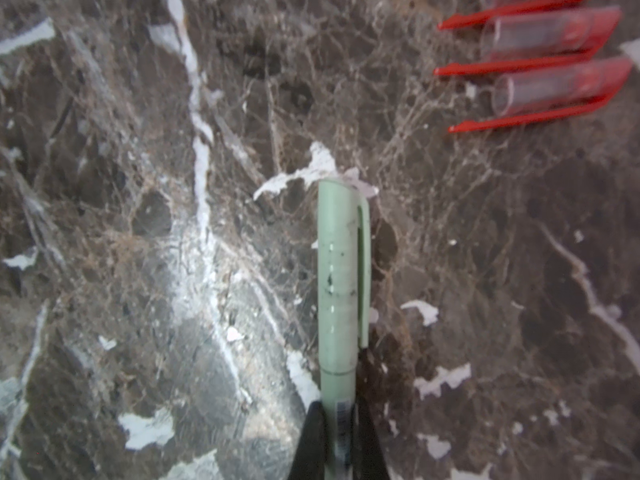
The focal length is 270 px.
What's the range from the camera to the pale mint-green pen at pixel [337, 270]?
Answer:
0.082 m
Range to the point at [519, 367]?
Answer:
0.090 m
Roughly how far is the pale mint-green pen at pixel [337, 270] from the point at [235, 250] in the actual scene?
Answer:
0.042 m
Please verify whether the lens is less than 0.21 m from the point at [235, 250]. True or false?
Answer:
true
